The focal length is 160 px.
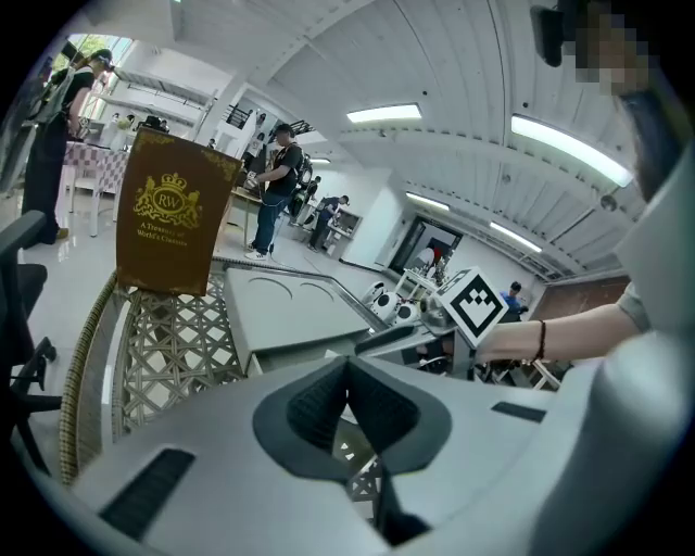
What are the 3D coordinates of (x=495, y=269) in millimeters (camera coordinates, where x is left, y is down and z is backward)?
(-4210, -198, -3650)

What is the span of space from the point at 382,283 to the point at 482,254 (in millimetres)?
3705

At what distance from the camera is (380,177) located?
3.688m

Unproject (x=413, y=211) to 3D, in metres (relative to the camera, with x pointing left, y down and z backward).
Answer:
(-2.071, -2.018, -4.617)

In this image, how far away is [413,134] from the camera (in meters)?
2.020

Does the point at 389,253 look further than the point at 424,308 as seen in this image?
Yes

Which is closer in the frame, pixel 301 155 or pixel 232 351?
pixel 232 351

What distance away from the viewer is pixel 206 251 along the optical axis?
0.199m

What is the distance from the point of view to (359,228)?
3961mm

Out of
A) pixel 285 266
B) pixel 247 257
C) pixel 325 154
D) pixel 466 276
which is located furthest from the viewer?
pixel 325 154

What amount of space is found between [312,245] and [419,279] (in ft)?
9.006

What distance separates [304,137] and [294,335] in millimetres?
5638

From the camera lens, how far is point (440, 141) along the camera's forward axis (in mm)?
1778

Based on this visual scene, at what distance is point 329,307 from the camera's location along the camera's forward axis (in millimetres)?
325

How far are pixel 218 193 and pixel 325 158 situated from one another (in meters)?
5.471

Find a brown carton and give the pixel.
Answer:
(169, 217)

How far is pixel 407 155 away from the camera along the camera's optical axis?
9.147ft

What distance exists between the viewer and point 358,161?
3724 millimetres
